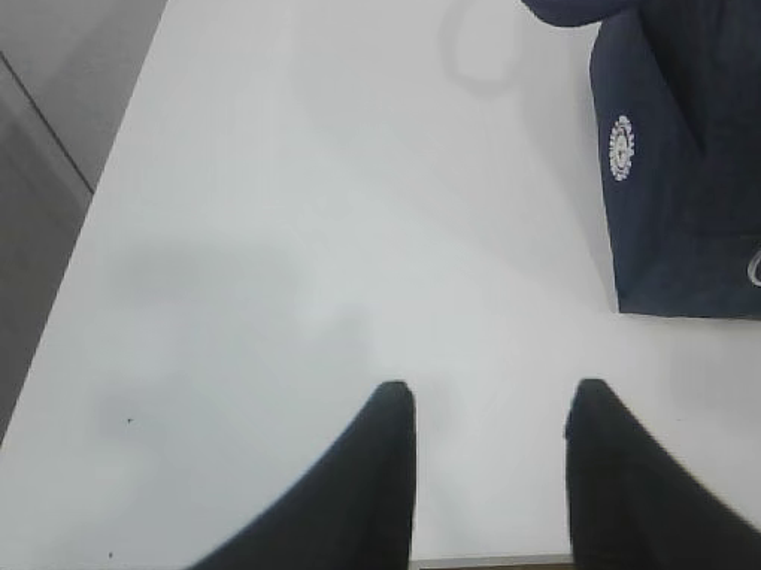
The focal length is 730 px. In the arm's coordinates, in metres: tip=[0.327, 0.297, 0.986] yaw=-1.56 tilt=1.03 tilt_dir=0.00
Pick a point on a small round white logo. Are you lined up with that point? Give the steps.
Small round white logo: pixel (622, 146)
Where the gripper would land if lowered vertically: below the picture
Error right in the picture ~ 0.075 m
Error up in the picture ~ 0.234 m
Picture right, in the arm's axes = (cos(yaw), sin(yaw)) = (cos(-1.56), sin(-1.56)) = (0.011, -1.000)
Picture up, in the arm's axes = (-sin(yaw), cos(yaw)) = (1.000, 0.011)
Move = error right * picture right + error up * picture up = 0.075 * (0.011, -1.000) + 0.234 * (1.000, 0.011) = (0.235, -0.072) m
New position = tip + move = (0.327, 0.297) + (0.235, -0.072) = (0.562, 0.225) m
Distance to move = sqrt(0.235**2 + (-0.072)**2) = 0.246 m
Lined up (within 0.02 m)? 0.246 >= 0.02, so no
